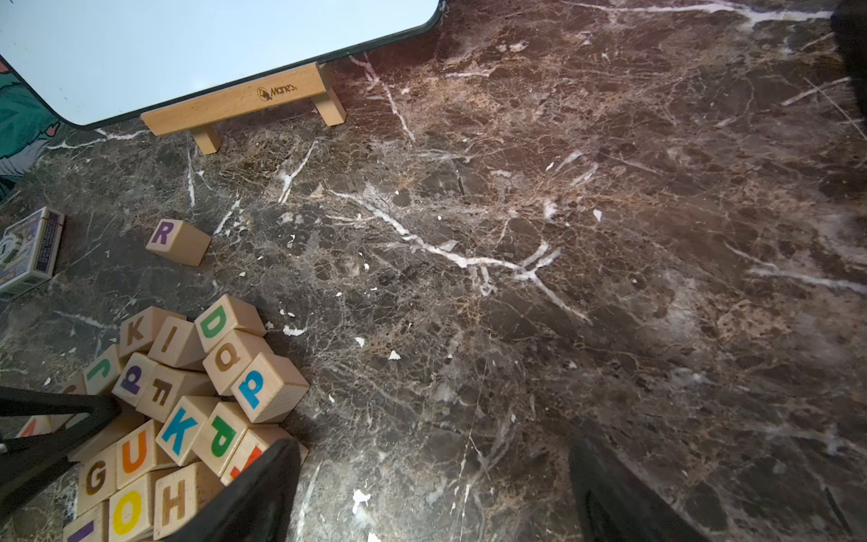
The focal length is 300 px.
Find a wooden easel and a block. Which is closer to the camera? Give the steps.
Wooden easel: at (305, 81), depth ≈ 25.4 cm
Block: at (269, 388), depth ≈ 18.9 cm
Compare the depths: 18.9 < 25.4
Closer to the camera: block
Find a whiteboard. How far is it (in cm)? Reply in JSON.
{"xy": [109, 59], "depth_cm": 27.4}
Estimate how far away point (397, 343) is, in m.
0.210
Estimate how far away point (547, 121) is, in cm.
24.4
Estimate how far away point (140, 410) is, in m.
0.206
